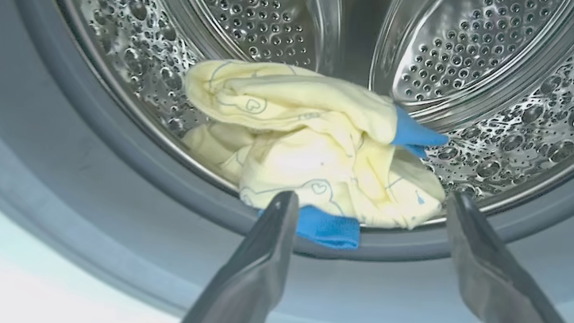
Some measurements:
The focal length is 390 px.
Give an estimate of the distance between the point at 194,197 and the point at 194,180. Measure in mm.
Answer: around 12 millimetres
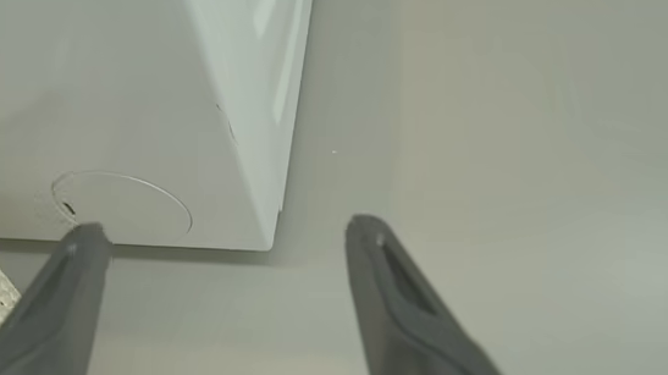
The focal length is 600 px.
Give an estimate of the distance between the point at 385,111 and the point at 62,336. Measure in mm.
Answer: around 518 millimetres
